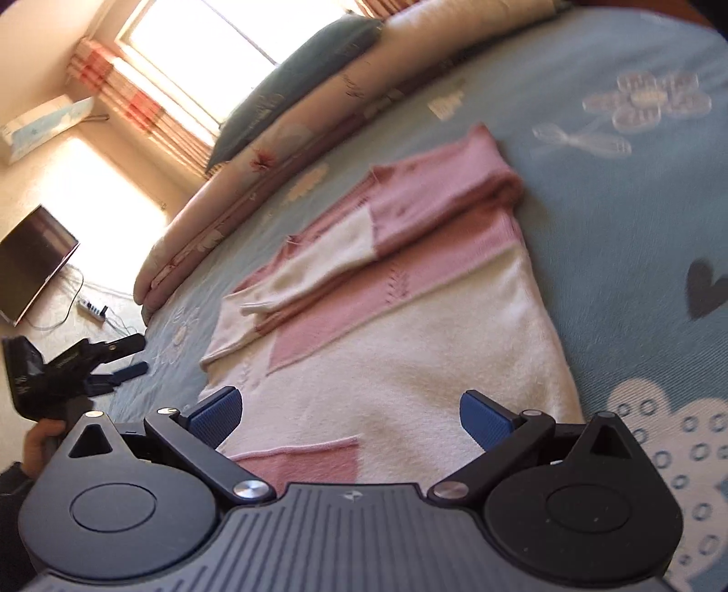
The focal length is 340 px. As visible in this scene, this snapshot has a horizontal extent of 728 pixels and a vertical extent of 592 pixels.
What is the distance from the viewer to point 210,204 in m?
1.01

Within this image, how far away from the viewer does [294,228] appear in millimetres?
608

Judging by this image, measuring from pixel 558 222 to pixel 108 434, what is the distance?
27.3 centimetres

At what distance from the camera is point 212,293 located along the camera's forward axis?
0.74 metres

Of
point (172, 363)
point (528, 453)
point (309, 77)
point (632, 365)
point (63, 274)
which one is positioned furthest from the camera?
point (63, 274)

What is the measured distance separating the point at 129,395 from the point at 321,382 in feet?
2.88

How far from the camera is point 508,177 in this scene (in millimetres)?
238

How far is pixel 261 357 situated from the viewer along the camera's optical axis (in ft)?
1.28

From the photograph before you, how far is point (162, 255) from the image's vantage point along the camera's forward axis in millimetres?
1176

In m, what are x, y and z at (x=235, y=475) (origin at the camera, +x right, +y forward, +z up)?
(-0.025, 0.064, -0.034)

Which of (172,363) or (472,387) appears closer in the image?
(472,387)

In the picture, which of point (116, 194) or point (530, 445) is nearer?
point (530, 445)

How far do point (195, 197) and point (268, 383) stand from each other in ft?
3.16

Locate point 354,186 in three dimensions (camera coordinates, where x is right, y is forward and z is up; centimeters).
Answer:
(0.1, 52.8, 20.8)

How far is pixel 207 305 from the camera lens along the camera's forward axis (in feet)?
2.34

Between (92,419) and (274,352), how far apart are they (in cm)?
30.5

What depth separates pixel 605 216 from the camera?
18.0 centimetres
